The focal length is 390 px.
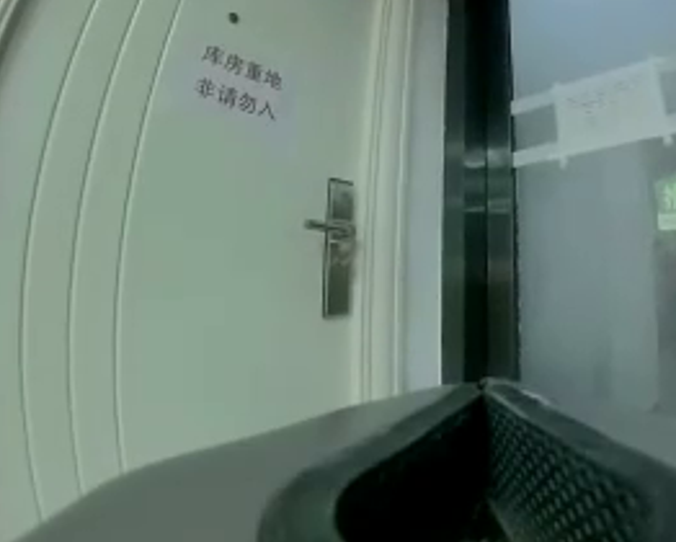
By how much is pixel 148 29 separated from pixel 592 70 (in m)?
1.13

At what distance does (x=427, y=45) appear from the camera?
1.10 meters

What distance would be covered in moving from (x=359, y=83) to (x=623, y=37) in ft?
2.56

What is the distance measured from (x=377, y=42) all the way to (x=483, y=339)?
0.95 m

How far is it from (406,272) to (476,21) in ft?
3.10

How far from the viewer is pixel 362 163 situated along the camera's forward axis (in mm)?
995

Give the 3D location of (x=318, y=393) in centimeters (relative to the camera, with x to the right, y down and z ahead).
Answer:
(-5.2, 28.7, 94.6)

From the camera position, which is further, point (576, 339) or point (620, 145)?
point (576, 339)

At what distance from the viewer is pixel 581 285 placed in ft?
2.98

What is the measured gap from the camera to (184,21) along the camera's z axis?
725mm

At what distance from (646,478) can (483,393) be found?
5.0 centimetres

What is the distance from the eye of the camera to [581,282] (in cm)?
90.7

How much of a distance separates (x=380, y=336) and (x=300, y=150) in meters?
0.49

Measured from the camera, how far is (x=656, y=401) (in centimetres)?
73.2

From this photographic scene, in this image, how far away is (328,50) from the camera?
0.93 m

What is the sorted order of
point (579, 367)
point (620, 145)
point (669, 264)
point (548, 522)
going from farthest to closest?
1. point (579, 367)
2. point (620, 145)
3. point (669, 264)
4. point (548, 522)

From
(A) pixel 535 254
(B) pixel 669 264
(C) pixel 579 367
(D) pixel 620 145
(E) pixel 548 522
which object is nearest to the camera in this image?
(E) pixel 548 522

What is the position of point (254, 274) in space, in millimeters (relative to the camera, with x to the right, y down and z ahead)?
(-176, 10, 860)

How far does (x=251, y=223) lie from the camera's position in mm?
851

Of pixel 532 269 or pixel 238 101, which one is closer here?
pixel 238 101

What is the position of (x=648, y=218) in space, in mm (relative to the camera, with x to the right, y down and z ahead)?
(749, -106, 739)

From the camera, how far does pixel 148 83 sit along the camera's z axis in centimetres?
70.6

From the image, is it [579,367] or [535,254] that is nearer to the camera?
[579,367]
